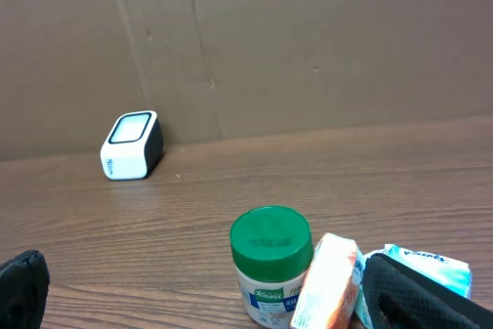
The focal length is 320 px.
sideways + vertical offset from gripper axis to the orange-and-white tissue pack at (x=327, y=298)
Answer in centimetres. 8.0 centimetres to the right and 11.4 centimetres down
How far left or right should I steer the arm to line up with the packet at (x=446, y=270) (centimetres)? 16.2 centimetres to the right
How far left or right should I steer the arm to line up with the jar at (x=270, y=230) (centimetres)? 4.6 centimetres to the right
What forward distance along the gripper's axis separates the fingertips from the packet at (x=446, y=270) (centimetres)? 9.3 centimetres
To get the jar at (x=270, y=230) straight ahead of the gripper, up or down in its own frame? down
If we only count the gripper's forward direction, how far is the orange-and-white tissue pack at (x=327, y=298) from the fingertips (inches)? 3.4 inches
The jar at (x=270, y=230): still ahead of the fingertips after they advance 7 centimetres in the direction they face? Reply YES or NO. YES
